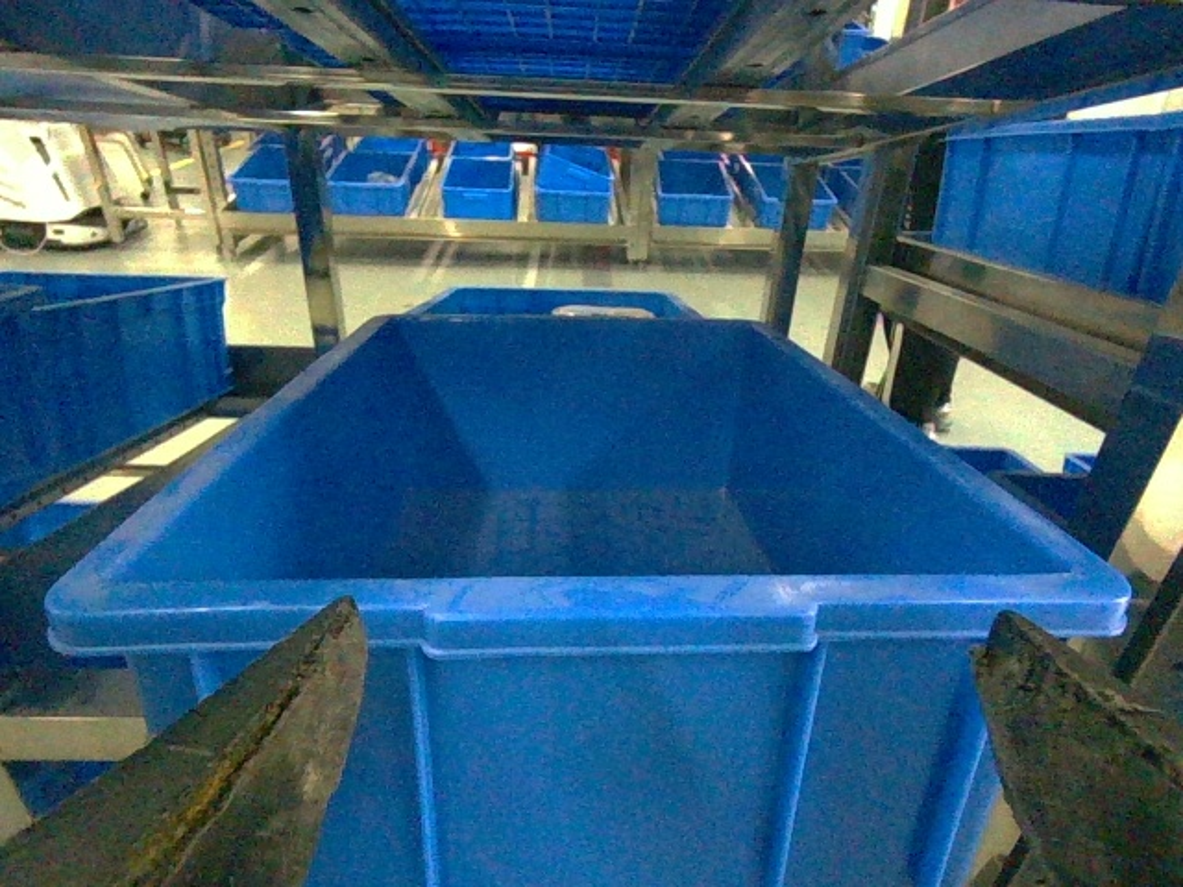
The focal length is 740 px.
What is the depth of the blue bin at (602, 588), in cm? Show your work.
Real size: about 35.2 cm
Edges: (50, 588), (1128, 588)
Size in the image = 1128 - 50 = 1078 px
Distance from the camera = focal length * real size / size in the image = 740 * 35.2 / 1078 = 24.2 cm
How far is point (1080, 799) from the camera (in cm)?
8.0
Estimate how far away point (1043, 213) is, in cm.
84.4
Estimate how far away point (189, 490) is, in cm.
29.8
